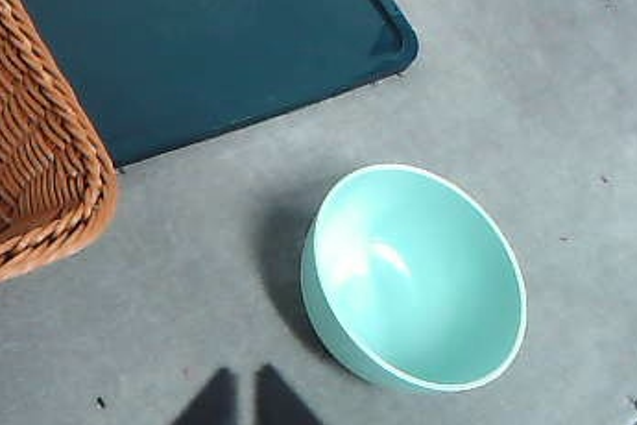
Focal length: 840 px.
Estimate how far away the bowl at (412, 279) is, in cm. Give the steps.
Real size ≈ 11.9 cm
Edges: (300, 278), (523, 278)
Size in pixels = 523 - 300 = 223 px
Depth = focal length × real size / size in pixels = 840 × 11.9 / 223 = 44.8 cm
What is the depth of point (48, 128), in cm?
37.4
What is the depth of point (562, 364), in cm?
49.5
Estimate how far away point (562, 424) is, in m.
0.474
